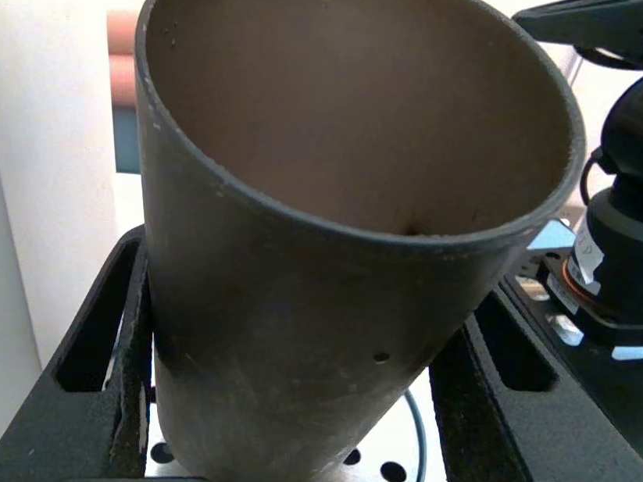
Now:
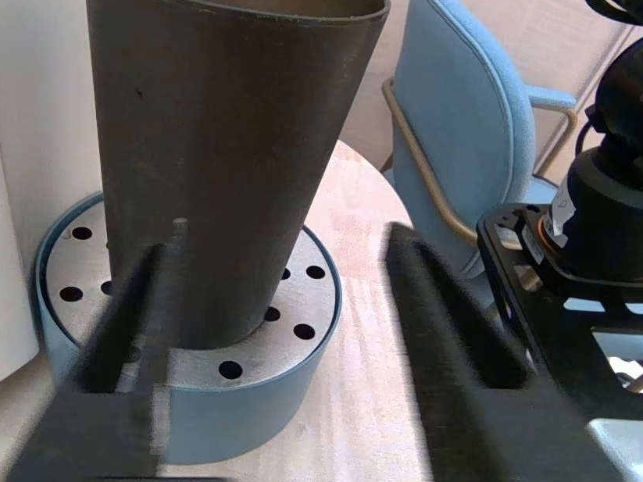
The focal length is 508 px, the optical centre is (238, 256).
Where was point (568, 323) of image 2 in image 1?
[625, 378]
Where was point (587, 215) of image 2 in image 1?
[616, 259]
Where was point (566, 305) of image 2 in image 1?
[614, 355]
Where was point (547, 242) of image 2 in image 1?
[578, 291]
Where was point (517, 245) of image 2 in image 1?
[545, 296]
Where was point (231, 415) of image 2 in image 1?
out of view
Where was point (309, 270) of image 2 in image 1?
hidden
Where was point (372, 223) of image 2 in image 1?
hidden
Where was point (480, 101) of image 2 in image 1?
hidden
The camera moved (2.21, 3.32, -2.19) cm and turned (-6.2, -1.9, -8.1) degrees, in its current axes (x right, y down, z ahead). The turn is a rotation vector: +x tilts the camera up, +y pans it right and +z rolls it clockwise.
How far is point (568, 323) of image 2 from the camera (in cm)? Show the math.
Same point in image 1: (625, 378)
Lens distortion: small
Corrected for the turn = (625, 378) rotated by (6.2, 1.9, 8.1) degrees = (624, 378)
Disparity in x = 624 - 568 = 56 px
Pixels from centre = 624 - 238 = 386 px
Depth = (focal length * move right - pixels from centre * move ahead) / disparity = (508 * 2.21 - 386 * (-2.19)) / 56 = (1122.68 - (-845.34)) / 56 = 1968.02 / 56 = 35.1 cm
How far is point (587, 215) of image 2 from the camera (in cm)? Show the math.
Same point in image 1: (616, 259)
Lens distortion: small
Corrected for the turn = (616, 259) rotated by (6.2, 1.9, 8.1) degrees = (642, 259)
Disparity in x = 642 - 587 = 55 px
Pixels from centre = 642 - 238 = 404 px
Depth = (focal length * move right - pixels from centre * move ahead) / disparity = (508 * 2.21 - 404 * (-2.19)) / 55 = (1122.68 - (-884.76)) / 55 = 2007.44 / 55 = 36.5 cm
